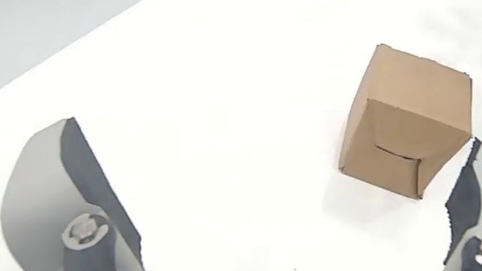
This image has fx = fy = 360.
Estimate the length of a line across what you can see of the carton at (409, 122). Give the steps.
True size ≈ 11.2 cm
Edges: (385, 188), (433, 61)
Size in the image = √((433 - 385)² + (188 - 61)²) = 136 px
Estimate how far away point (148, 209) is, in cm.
25.9
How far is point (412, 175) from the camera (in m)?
0.294
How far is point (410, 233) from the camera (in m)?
0.288
